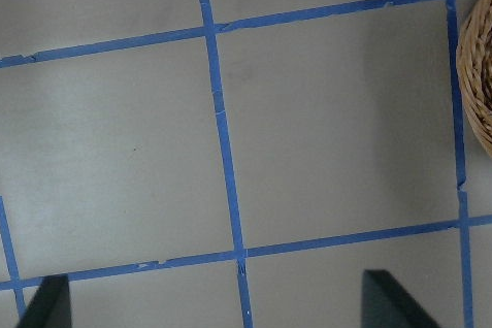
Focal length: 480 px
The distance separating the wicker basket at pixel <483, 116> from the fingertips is 364 mm.
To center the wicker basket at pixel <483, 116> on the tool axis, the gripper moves 251 mm right and 27 mm up.
